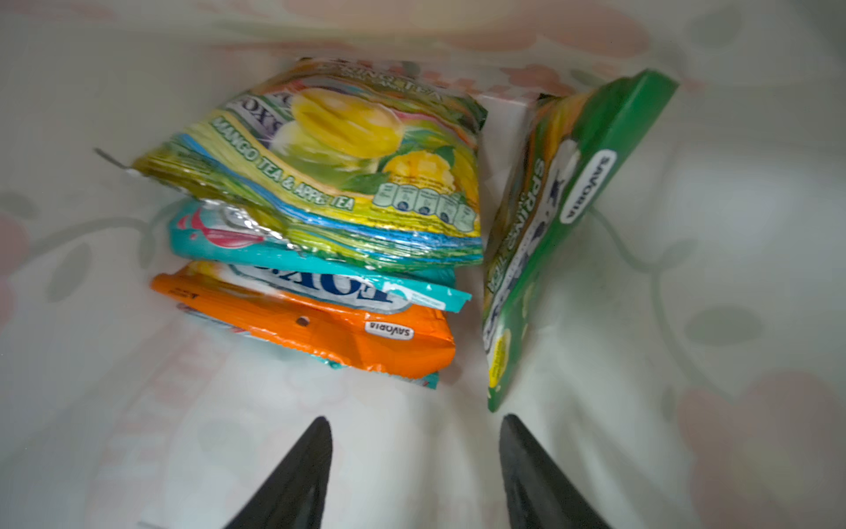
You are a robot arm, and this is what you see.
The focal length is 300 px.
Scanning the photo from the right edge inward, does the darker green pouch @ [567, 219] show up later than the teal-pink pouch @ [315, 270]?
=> No
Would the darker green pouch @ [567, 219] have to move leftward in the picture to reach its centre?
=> Yes
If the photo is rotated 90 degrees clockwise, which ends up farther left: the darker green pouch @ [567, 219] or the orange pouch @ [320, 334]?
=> The orange pouch
